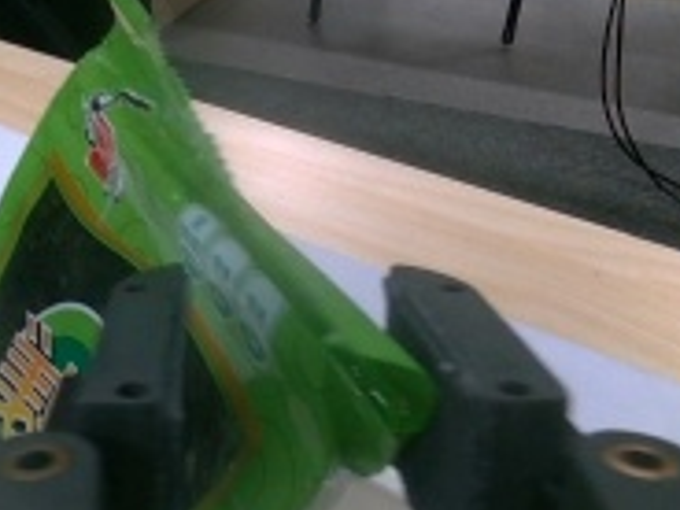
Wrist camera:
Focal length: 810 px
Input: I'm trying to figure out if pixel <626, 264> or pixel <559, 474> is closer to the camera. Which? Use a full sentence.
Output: From the camera's viewpoint, the closer of pixel <626, 264> and pixel <559, 474> is pixel <559, 474>.
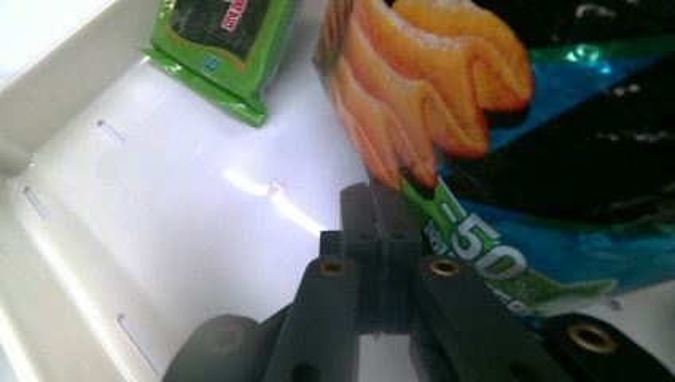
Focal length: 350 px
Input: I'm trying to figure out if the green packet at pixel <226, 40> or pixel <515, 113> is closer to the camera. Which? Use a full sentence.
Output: From the camera's viewpoint, the closer of the green packet at pixel <226, 40> and pixel <515, 113> is pixel <515, 113>.
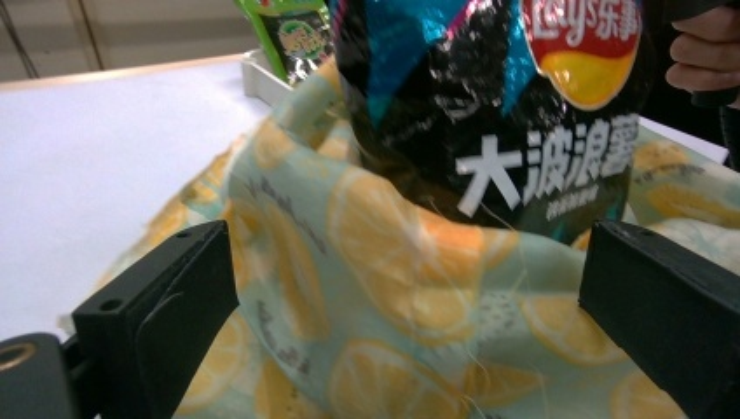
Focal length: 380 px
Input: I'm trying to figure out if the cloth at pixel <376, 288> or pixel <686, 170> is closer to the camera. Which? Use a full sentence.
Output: From the camera's viewpoint, the closer of the cloth at pixel <376, 288> and pixel <686, 170> is the cloth at pixel <376, 288>.
